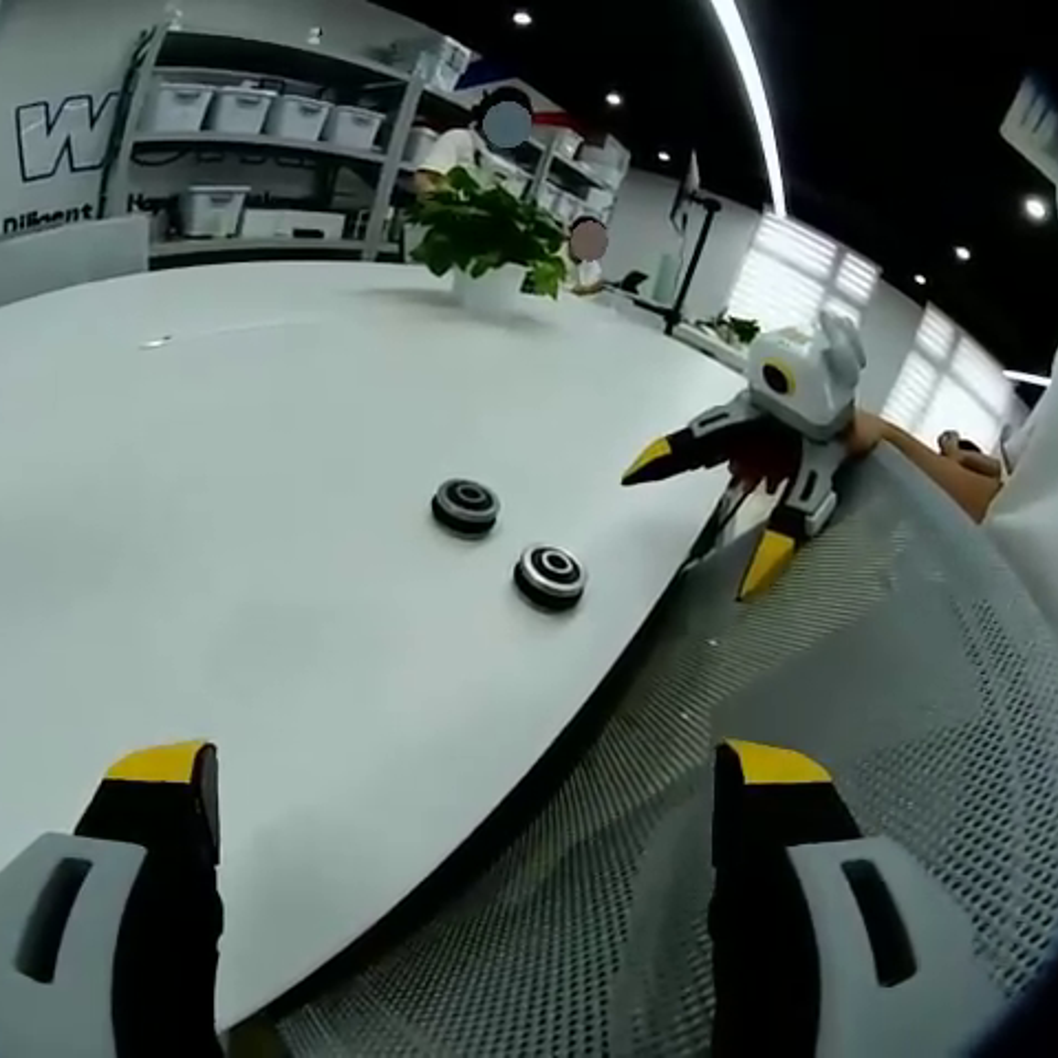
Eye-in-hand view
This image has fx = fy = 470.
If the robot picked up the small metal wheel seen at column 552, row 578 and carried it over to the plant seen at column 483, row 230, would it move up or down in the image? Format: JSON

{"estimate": "up"}

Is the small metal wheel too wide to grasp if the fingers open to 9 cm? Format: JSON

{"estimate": false}

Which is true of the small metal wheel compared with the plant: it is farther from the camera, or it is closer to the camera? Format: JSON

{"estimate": "closer"}

